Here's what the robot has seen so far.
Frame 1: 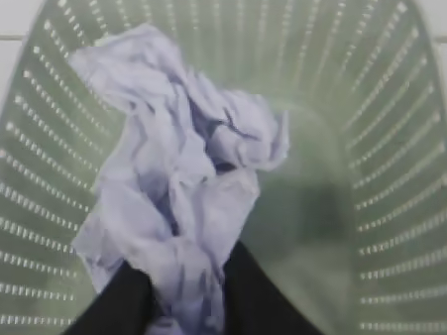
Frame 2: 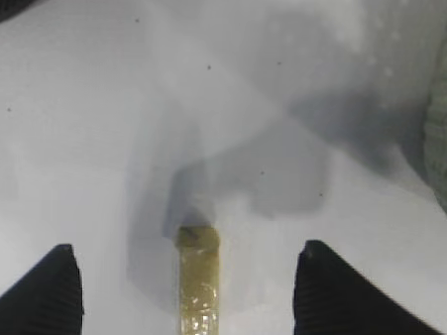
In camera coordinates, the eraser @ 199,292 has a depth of 14 centimetres.
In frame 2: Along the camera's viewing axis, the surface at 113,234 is 15 centimetres out.
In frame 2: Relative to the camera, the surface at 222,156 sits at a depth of 15 centimetres.
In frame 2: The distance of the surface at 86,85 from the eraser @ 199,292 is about 7 centimetres.
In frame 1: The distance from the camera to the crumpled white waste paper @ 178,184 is 9 centimetres.
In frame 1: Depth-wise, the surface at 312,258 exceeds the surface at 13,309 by 6 centimetres.
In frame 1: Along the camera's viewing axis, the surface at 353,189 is 24 centimetres out.
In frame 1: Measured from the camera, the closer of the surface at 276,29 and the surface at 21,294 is the surface at 21,294.
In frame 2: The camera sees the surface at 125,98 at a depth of 15 centimetres.
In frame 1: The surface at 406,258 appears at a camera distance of 19 centimetres.
